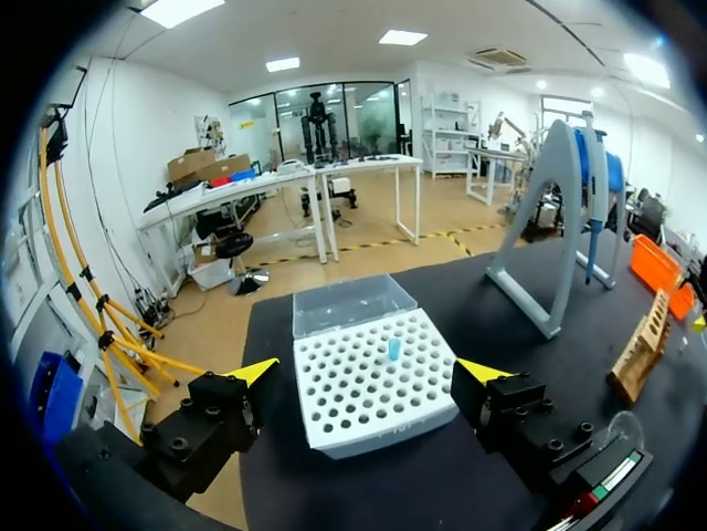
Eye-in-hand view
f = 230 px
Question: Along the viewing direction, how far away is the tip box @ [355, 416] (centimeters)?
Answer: 14.3 centimeters

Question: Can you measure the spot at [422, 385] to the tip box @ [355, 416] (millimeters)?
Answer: 55 millimeters

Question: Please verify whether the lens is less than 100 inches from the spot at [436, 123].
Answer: No

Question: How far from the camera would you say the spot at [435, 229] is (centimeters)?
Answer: 225.6 centimeters

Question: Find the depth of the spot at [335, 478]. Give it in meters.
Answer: 0.149 meters

